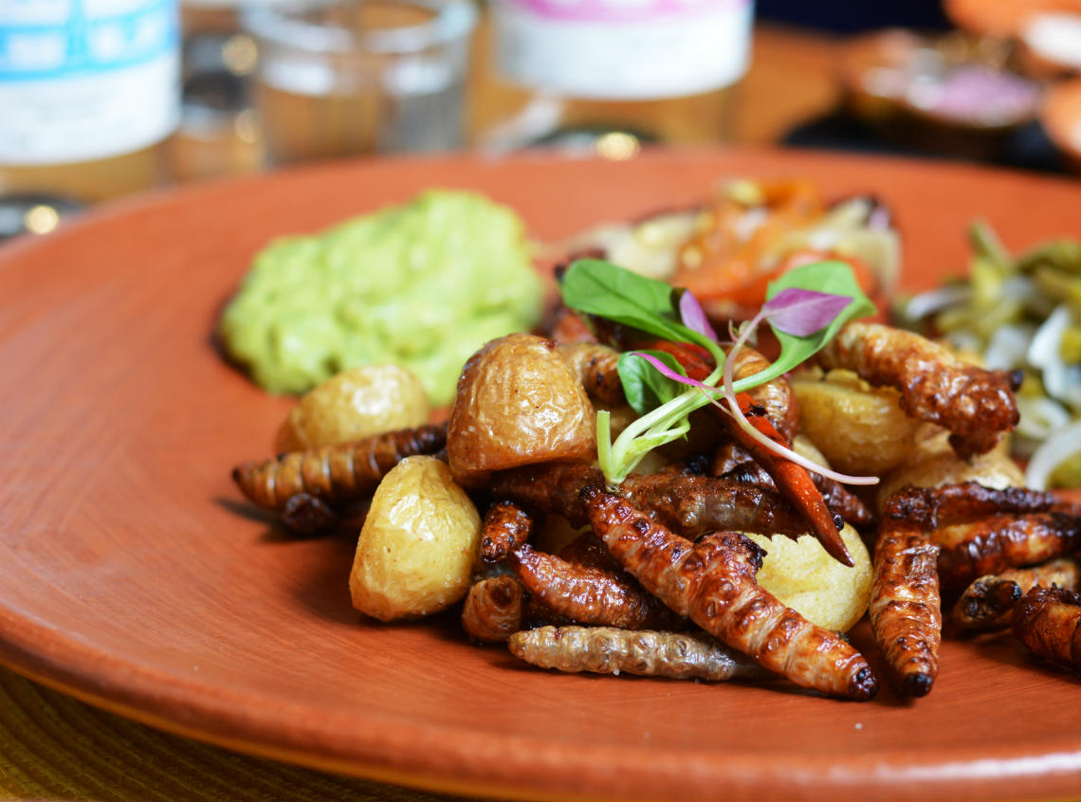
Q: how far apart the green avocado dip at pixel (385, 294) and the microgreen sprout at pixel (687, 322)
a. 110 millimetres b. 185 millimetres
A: a
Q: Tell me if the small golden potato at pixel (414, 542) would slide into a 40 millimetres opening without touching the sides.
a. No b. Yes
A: b
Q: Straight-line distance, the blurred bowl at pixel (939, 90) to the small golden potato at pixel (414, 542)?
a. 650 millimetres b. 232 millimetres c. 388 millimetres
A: c
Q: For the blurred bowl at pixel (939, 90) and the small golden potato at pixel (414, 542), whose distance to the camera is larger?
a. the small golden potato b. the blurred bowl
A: b
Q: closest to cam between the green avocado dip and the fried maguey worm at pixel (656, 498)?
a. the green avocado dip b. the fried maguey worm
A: b
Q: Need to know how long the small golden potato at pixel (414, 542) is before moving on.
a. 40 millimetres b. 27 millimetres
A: b
